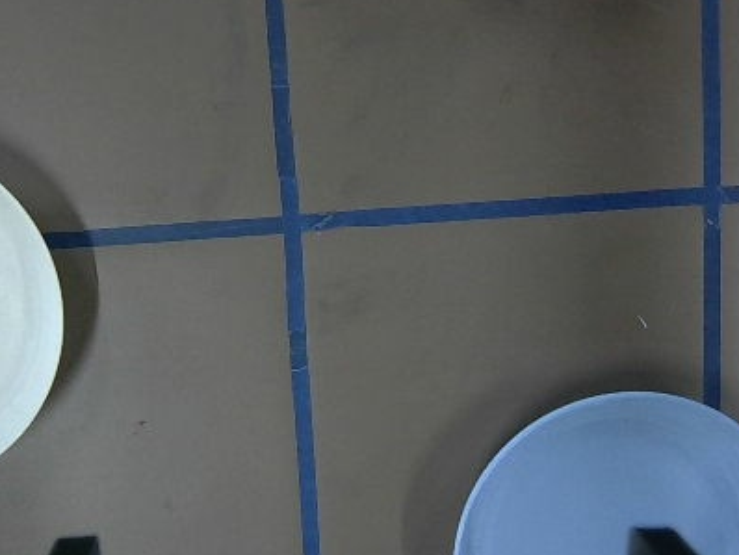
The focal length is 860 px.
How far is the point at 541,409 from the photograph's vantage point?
51.7cm

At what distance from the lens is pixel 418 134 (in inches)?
18.98

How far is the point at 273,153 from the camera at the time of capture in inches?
18.76

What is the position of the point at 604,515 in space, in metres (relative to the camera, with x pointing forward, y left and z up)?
(0.527, -0.138, -0.140)

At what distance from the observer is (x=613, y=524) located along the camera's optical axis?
52.8 cm

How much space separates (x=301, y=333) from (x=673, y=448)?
0.23m

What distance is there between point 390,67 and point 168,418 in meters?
0.24

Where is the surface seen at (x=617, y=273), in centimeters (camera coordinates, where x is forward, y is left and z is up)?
(50.6, -14.2, 0.3)

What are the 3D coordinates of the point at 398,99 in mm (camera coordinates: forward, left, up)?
(478, -16, 100)

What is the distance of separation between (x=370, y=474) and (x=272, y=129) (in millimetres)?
210

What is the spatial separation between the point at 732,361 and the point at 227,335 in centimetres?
29.5

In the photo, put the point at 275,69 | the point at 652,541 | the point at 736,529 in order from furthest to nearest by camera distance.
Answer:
the point at 736,529
the point at 275,69
the point at 652,541

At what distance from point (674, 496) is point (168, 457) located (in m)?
0.30

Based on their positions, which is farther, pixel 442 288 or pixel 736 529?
pixel 736 529

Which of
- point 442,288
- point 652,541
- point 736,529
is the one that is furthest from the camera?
point 736,529

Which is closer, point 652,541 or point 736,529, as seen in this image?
point 652,541

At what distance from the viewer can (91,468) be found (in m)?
0.50

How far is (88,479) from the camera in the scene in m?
0.50

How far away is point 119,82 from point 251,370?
17.9 cm

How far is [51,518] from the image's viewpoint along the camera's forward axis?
19.72 inches

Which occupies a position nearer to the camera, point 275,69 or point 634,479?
point 275,69

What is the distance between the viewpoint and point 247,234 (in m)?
0.48

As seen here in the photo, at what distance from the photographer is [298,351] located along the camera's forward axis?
0.50 metres
